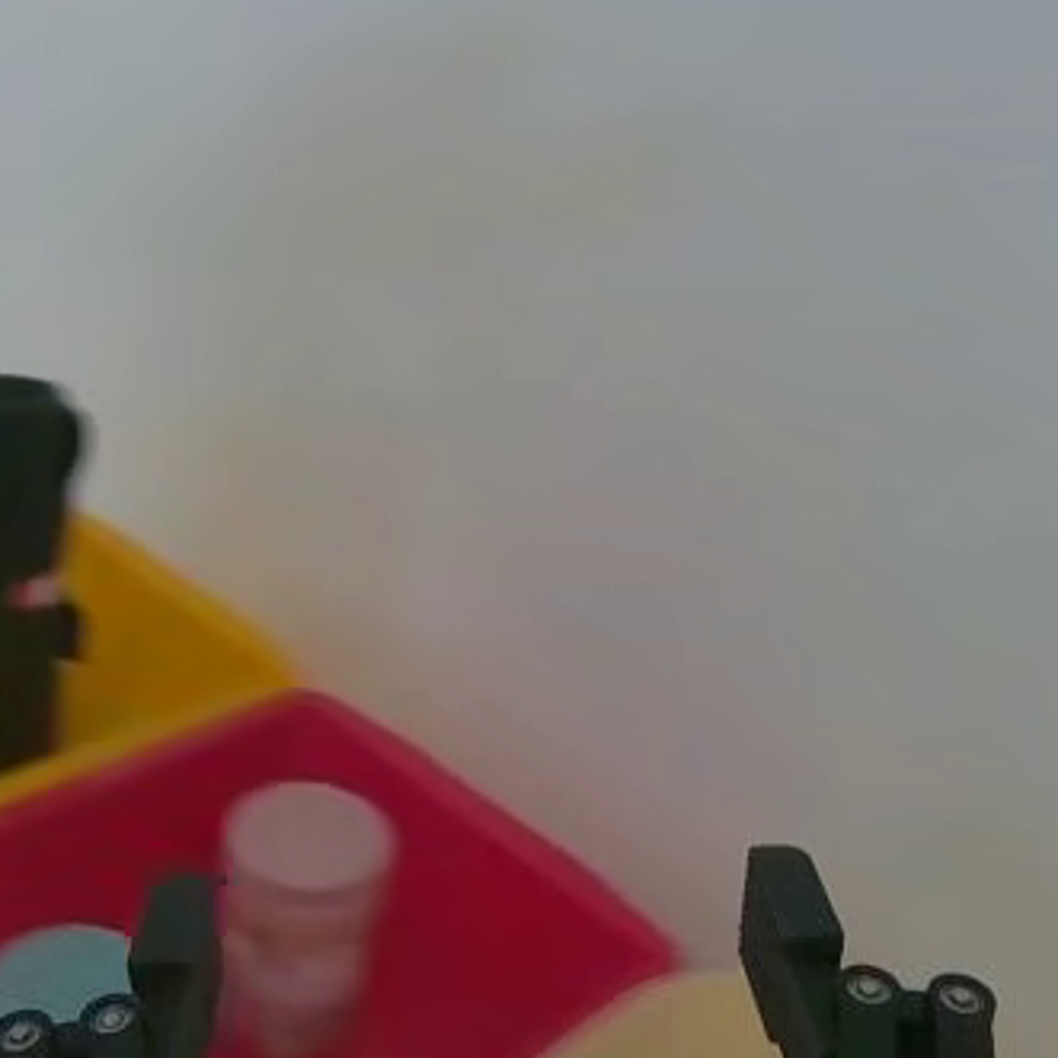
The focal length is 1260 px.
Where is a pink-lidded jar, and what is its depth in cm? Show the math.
Location: (308, 845)
Edge pixels: (306, 1057), (311, 785)
Apparent size = √((311 - 306)² + (1057 - 785)²) = 272 px
Real size ≈ 8.7 cm
Distance = focal length · real size / apparent size = 1260 · 8.7 / 272 = 40.3 cm
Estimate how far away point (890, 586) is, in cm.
38.2
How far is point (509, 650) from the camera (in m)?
0.50
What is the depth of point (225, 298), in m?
0.56
